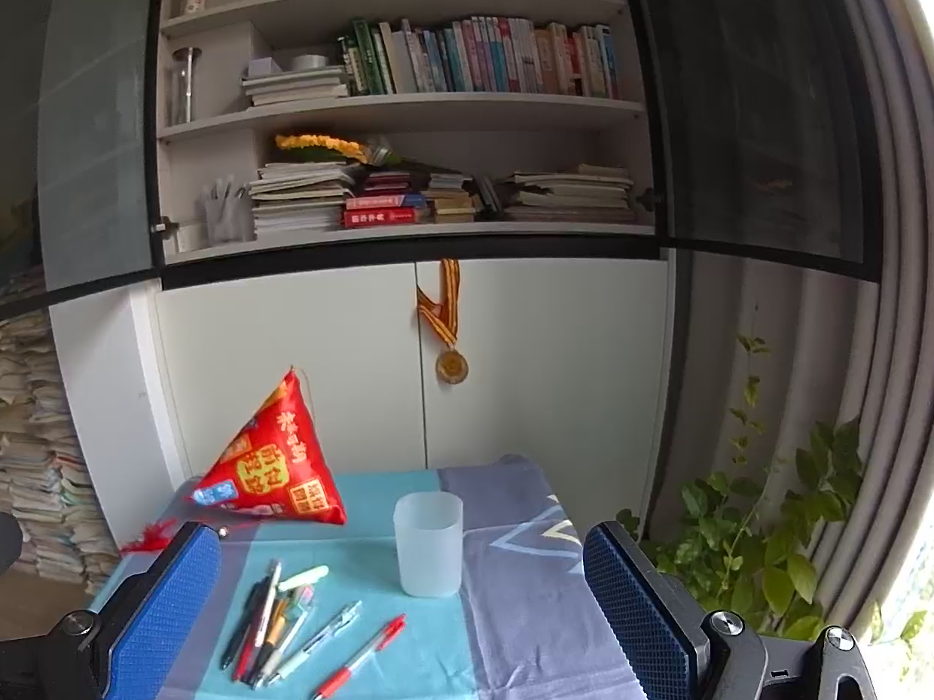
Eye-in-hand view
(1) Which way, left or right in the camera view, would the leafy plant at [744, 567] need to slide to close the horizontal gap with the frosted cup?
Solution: left
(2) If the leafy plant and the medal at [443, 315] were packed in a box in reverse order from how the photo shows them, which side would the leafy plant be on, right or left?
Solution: left
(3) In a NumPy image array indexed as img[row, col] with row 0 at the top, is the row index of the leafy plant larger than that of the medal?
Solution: yes
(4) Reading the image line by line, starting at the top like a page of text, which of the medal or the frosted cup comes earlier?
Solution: the medal
